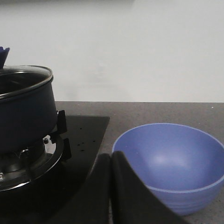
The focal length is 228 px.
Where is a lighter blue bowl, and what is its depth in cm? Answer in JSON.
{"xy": [173, 163], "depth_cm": 36.5}
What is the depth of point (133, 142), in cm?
36.0
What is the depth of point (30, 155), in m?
0.382
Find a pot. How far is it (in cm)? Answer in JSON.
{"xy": [5, 114], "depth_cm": 30.8}
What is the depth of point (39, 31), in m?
0.590
